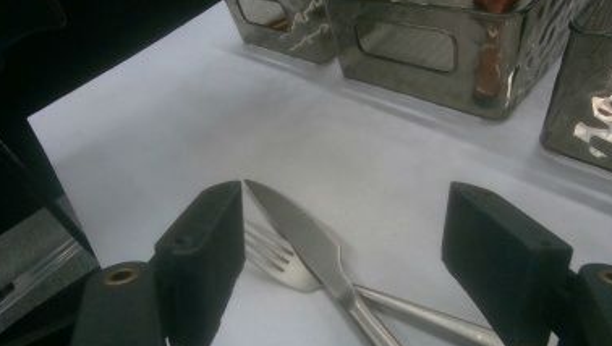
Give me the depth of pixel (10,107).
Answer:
Roughly 1039 millimetres.
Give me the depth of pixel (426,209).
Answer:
Roughly 209 millimetres.
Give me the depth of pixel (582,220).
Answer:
Roughly 178 millimetres.
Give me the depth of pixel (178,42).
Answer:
Roughly 495 millimetres.
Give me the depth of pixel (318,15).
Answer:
Roughly 314 millimetres.
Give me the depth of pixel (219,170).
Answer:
Roughly 289 millimetres.
